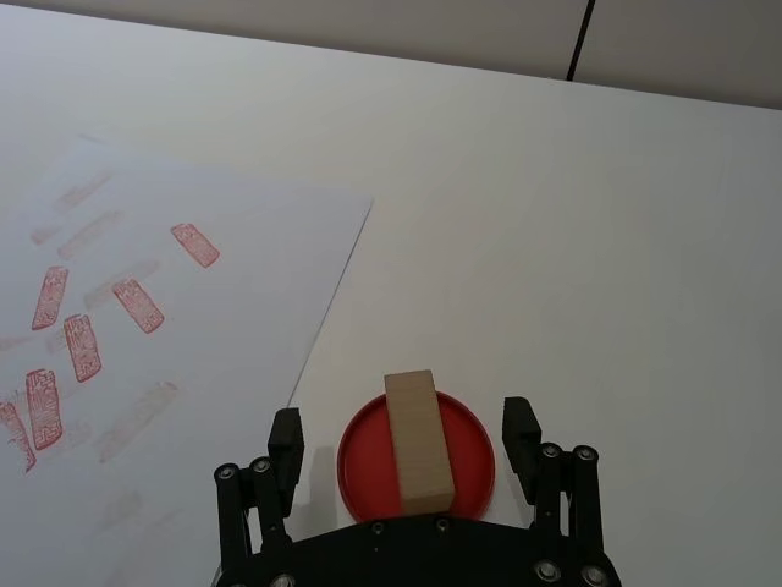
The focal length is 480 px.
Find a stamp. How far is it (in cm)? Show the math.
Pixel: (413, 439)
Endpoints: (393, 446), (445, 438)
Apparent size = √((445 − 393)² + (446 − 438)²) = 53 px
True size ≈ 1.8 cm
Distance = focal length × true size / apparent size = 480 × 1.8 / 53 = 16.3 cm
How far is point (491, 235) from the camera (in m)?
0.262
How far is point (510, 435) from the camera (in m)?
0.166
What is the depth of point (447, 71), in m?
0.336
